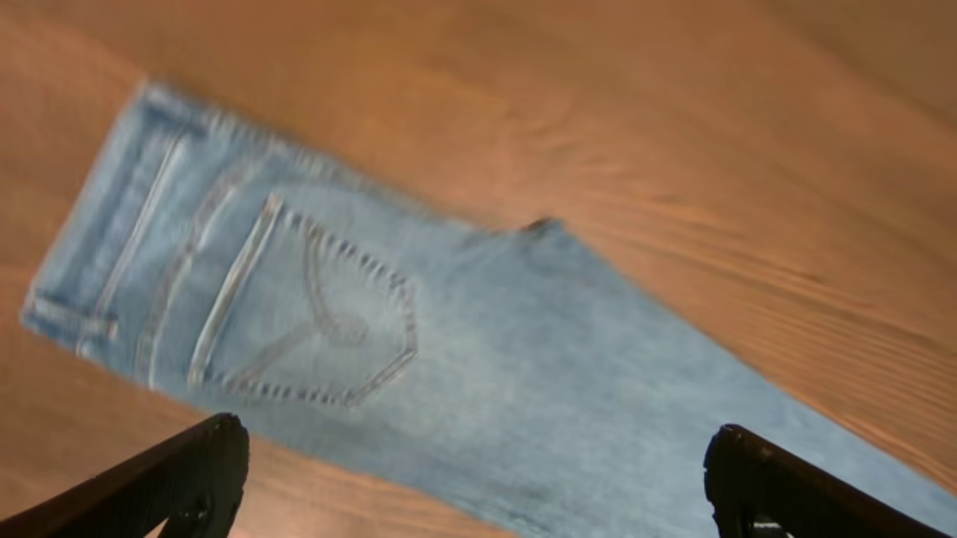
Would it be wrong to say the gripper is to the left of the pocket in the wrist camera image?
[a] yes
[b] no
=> a
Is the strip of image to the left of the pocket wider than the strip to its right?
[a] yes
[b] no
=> b
